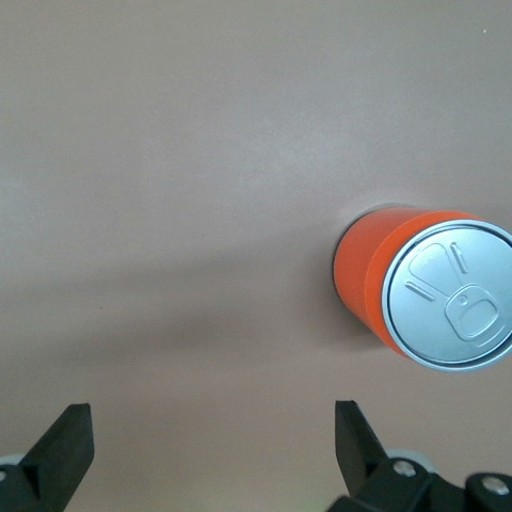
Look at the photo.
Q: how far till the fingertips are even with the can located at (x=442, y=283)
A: 26.9 centimetres
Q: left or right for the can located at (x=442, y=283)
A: right
